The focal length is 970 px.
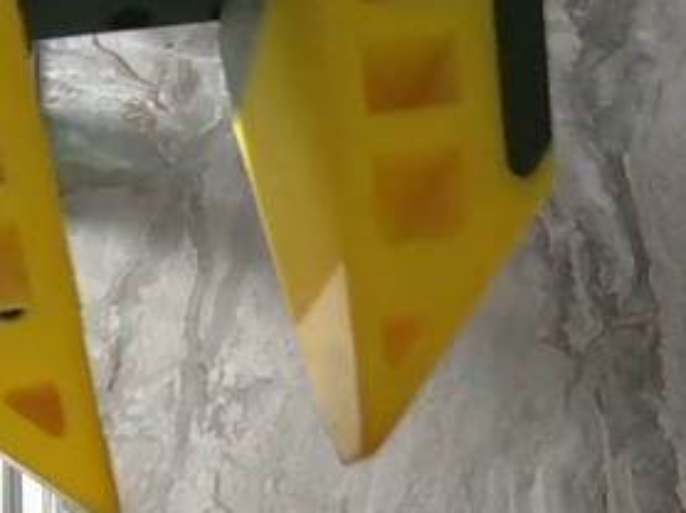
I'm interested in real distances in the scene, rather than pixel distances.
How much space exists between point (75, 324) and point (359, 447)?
0.111ft

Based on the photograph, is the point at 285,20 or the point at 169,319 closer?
the point at 285,20

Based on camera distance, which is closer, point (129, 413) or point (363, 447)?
point (363, 447)

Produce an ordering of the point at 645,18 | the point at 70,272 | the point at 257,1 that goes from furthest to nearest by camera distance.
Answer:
the point at 645,18
the point at 257,1
the point at 70,272

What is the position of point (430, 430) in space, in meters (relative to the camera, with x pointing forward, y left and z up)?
(0.470, -0.043, -0.086)

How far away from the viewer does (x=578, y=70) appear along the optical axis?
0.615 m

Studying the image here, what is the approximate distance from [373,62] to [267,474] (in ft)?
1.194

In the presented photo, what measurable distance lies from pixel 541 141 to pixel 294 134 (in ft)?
0.095

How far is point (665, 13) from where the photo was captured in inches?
25.82

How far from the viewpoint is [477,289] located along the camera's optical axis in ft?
0.350

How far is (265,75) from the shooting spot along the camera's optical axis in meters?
0.127

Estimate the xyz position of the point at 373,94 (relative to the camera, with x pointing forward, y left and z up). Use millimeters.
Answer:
(106, -3, 17)

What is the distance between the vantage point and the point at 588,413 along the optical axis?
0.489 metres

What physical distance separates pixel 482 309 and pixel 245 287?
0.410ft

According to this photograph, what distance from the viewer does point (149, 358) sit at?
46.4cm

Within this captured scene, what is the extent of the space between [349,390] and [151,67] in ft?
1.579

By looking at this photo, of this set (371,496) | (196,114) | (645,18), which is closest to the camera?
(371,496)

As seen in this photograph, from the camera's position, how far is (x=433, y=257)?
105 mm

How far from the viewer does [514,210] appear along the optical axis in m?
0.107

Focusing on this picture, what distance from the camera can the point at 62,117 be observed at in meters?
0.529

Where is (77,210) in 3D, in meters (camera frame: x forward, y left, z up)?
(0.501, 0.138, 0.023)

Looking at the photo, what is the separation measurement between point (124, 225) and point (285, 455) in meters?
0.148

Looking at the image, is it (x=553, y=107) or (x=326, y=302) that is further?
(x=553, y=107)
